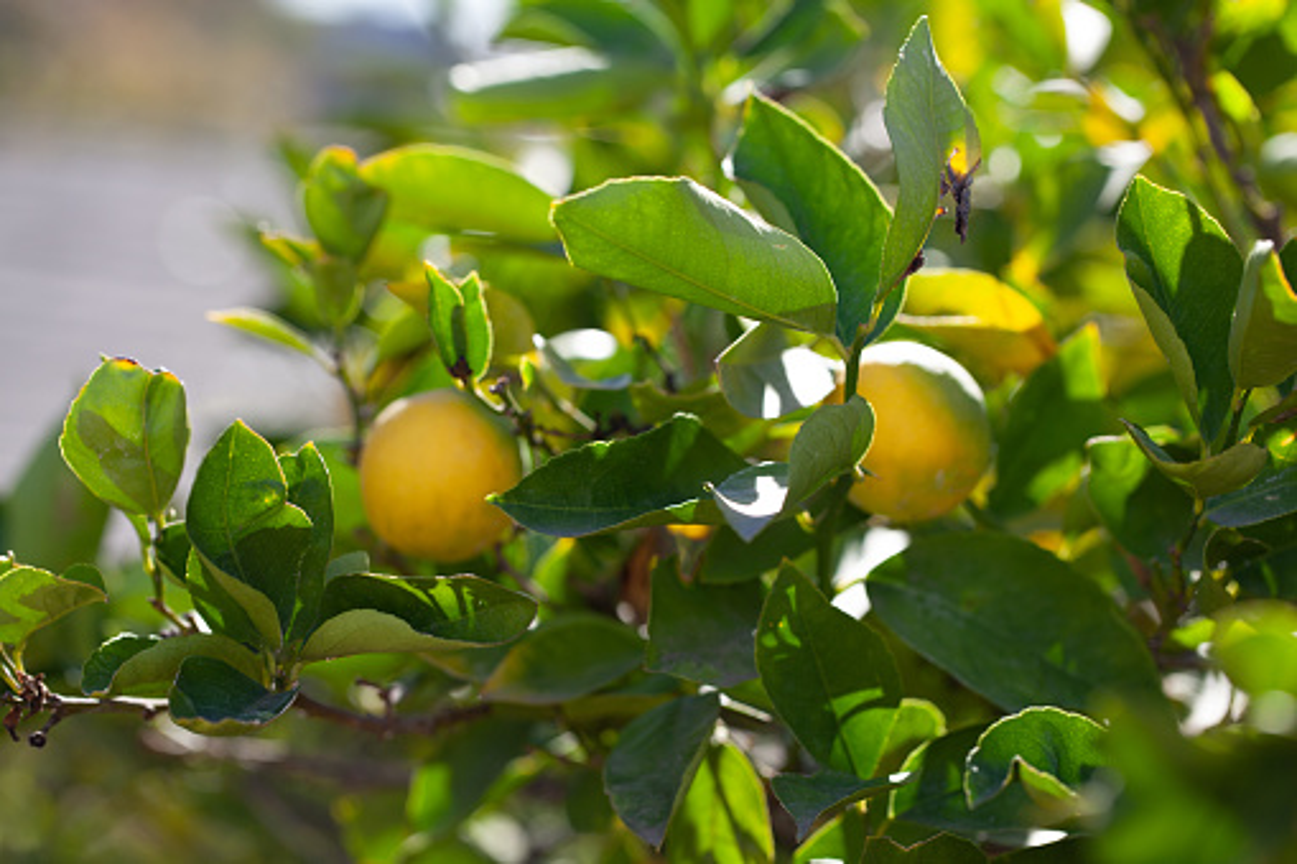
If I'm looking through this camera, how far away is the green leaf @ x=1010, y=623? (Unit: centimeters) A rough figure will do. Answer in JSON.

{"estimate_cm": 62}

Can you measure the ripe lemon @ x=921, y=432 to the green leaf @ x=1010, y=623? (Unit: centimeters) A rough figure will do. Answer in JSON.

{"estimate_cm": 7}

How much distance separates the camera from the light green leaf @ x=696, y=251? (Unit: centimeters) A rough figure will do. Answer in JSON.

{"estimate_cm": 55}

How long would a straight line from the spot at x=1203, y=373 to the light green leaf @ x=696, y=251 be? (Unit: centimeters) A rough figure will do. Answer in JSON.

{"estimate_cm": 17}

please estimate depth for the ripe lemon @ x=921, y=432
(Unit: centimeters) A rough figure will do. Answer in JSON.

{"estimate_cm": 63}

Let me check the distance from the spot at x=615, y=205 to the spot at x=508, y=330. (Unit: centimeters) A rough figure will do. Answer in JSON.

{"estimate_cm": 16}

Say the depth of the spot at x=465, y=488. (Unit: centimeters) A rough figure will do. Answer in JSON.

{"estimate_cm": 65}

